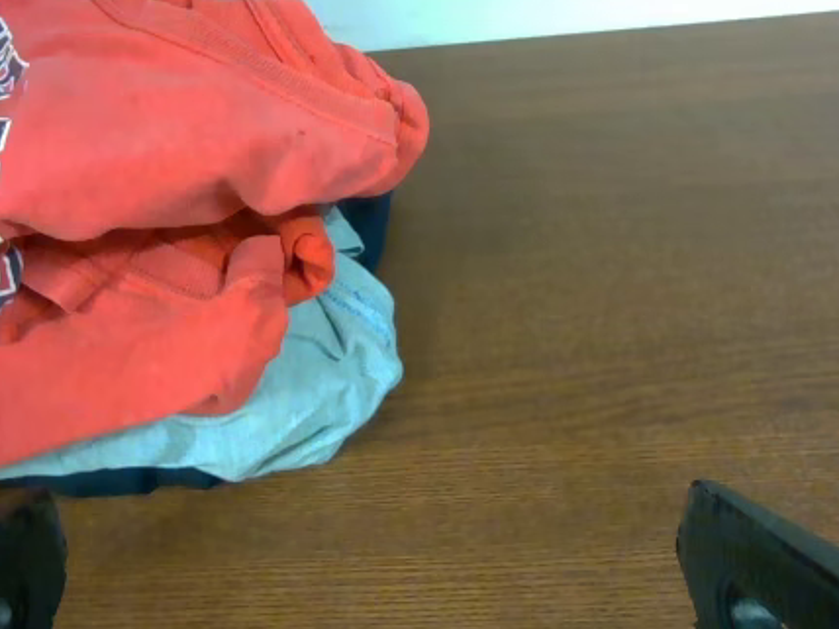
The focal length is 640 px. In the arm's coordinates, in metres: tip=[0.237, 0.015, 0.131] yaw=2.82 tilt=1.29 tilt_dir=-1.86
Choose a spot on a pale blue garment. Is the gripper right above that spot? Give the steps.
Pale blue garment: at (332, 373)
Where the gripper would land: below the image
Offset right in the image ≈ -0.027 m
Offset up in the image ≈ 0.119 m
Image right, in the arm's axes = (cos(yaw), sin(yaw)) = (cos(2.82), sin(2.82)) = (-0.949, 0.316)
Image up, in the arm's axes = (-sin(yaw), cos(yaw)) = (-0.316, -0.949)
Move = offset right · image right + offset up · image up = -0.027 · (-0.949, 0.316) + 0.119 · (-0.316, -0.949) = (-0.012, -0.121) m
New position = tip + move = (0.237, 0.015) + (-0.012, -0.121) = (0.225, -0.106) m
Distance to move = √((-0.012)² + (-0.121)²) = 0.122 m
Lined up (within 0.02 m)? 0.122 ≥ 0.02, so no
